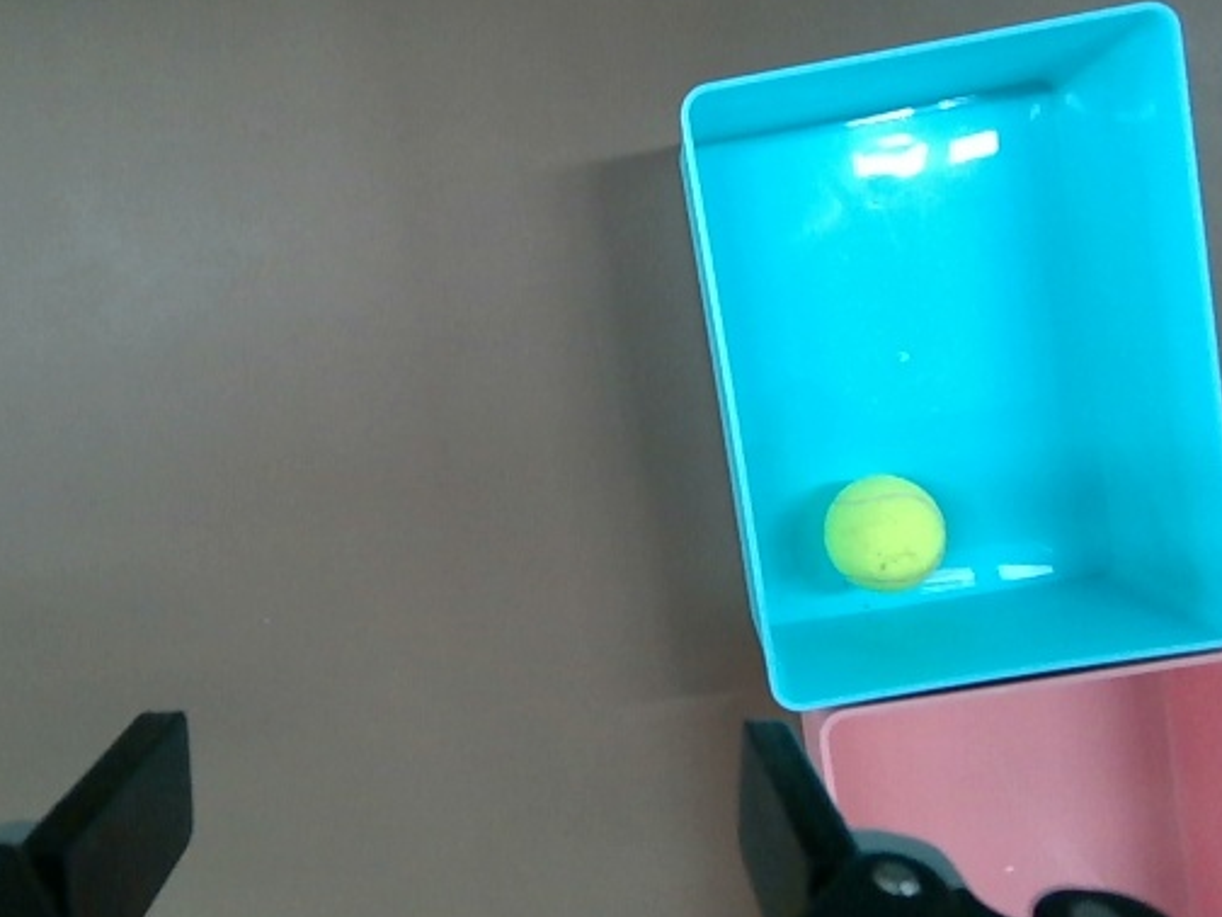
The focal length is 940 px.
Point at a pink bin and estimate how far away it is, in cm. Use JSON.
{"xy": [1145, 782], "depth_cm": 56.4}
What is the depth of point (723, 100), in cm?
48.0
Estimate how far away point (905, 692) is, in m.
0.480
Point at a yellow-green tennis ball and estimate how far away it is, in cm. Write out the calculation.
Location: (881, 522)
Edges: (825, 532), (944, 532)
Apparent span = 944 − 825 = 119 px
True span ≈ 6.3 cm
Depth = focal length × true span / apparent span = 940 × 6.3 / 119 = 49.8 cm
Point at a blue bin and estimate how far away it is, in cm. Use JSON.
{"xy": [951, 255], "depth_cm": 56.0}
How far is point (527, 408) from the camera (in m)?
0.578
